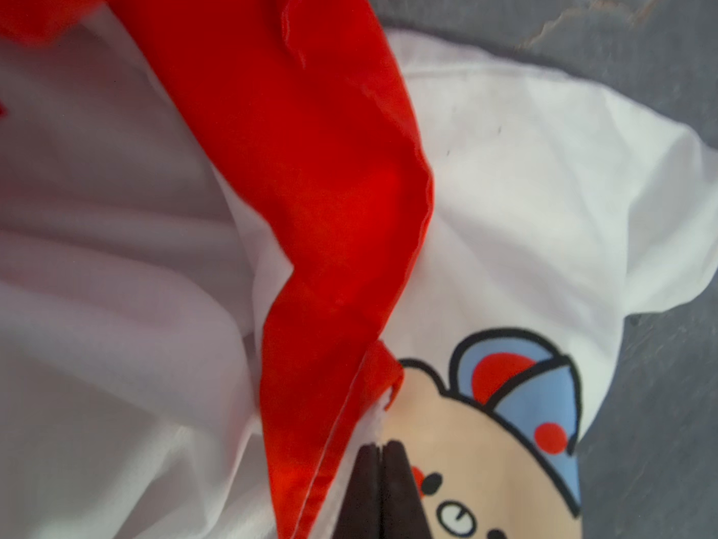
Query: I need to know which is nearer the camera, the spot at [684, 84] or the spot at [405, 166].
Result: The spot at [405, 166].
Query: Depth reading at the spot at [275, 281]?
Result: 111 millimetres.
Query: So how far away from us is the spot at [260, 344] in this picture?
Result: 112 millimetres.
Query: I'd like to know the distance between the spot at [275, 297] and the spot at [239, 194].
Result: 32 millimetres.
